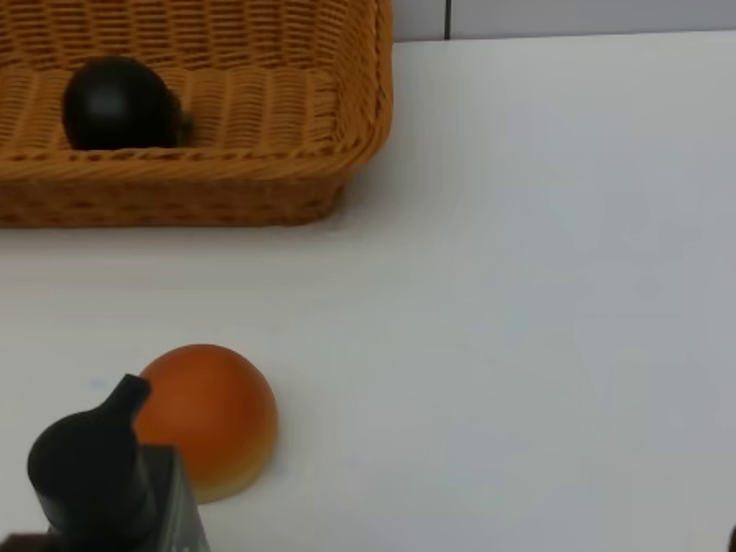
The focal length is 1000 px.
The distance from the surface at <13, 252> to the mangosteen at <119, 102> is 10 cm.
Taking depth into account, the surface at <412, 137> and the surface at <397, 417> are 21 cm apart.
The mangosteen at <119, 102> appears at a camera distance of 54 cm.
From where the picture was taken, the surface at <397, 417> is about 46 cm away.
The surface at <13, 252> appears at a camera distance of 54 cm.
